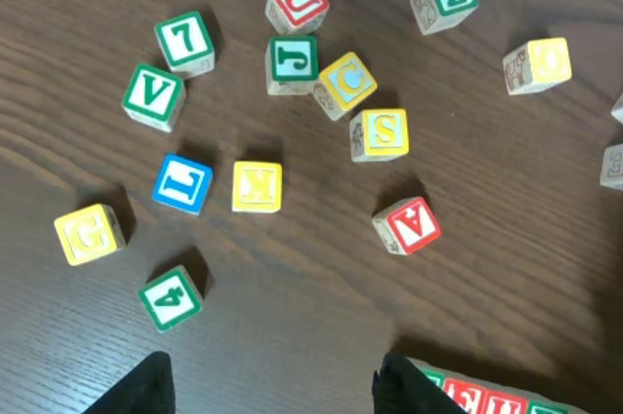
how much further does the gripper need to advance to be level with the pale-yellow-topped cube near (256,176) Around 20.4 centimeters to go.
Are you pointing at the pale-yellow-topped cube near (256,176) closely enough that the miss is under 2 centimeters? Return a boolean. False
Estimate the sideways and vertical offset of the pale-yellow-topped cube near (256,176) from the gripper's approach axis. You'd move 0.9 centimeters left and 3.6 centimeters down.
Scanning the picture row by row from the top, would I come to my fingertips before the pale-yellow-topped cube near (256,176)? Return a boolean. False.
